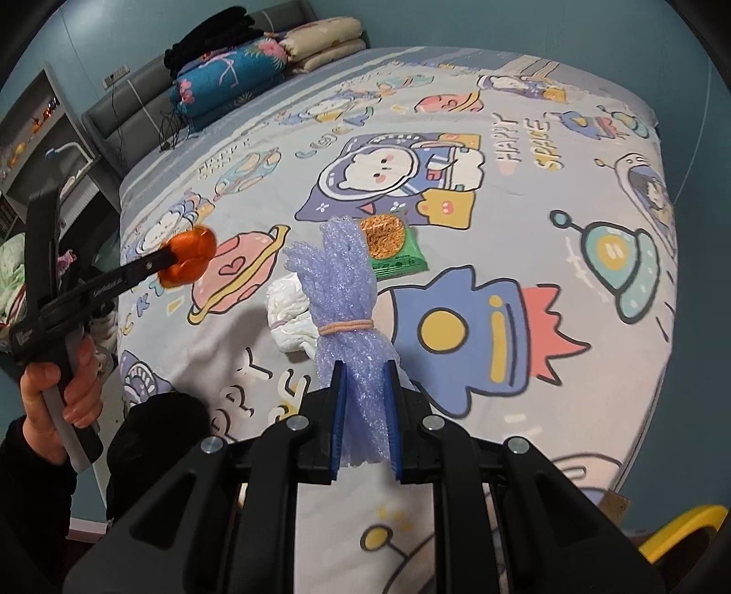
- In this picture, how far from the camera is the spot at column 261, row 388?
- 24.8cm from the camera.
- In this picture, how far from the camera is the spot at column 177, row 397?
- 21.6cm from the camera.
- In this picture, how far from the camera is the spot at column 281, row 319?
- 26.2cm from the camera.
- In this picture, how far from the camera is the spot at column 247, row 263?
- 35.8cm from the camera.
- In this picture, how far from the camera is the spot at column 309, row 448?
- 7.0cm from the camera.
- In this picture, how far from the camera is the spot at column 147, row 442?
- 21.7cm from the camera.
- How far back from the lens is the spot at column 515, row 181?
- Roughly 31.6cm from the viewpoint.
